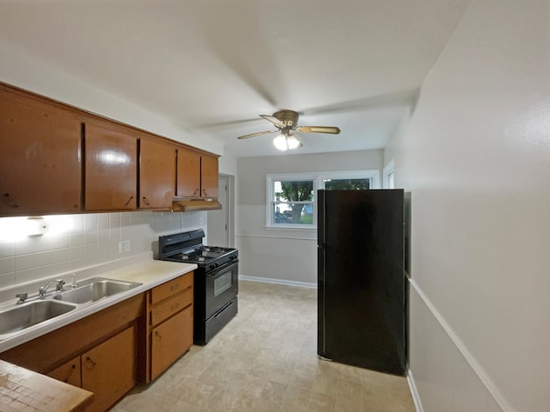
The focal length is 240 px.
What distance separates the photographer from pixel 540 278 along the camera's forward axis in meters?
0.69

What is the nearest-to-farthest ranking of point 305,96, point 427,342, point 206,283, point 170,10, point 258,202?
point 170,10 → point 427,342 → point 305,96 → point 206,283 → point 258,202

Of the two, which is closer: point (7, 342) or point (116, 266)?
point (7, 342)

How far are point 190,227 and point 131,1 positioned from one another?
2.74 meters

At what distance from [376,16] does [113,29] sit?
1.34 metres

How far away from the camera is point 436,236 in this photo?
5.09 feet

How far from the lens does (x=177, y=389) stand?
2019 mm

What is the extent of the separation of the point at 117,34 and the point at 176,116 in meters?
1.27

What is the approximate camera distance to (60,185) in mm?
1655

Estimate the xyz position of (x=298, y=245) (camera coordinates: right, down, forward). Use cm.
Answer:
(44, 74, 450)

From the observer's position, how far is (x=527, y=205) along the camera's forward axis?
74 cm

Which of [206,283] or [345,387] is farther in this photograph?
[206,283]

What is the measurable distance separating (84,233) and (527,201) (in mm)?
2842

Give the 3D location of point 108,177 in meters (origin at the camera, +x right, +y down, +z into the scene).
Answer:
(-1.38, -0.23, 1.99)

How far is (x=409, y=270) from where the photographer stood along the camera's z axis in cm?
224

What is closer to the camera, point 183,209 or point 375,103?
point 375,103

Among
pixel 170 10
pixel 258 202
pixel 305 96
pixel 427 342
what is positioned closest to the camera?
pixel 170 10

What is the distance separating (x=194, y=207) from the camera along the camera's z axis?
2.87 m

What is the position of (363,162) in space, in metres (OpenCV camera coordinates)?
(1.51, -0.74, 4.14)

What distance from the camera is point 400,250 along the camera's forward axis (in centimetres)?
224

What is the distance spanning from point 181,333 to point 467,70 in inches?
115

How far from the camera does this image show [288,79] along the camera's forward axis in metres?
1.76

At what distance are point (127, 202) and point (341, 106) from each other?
2.15 m
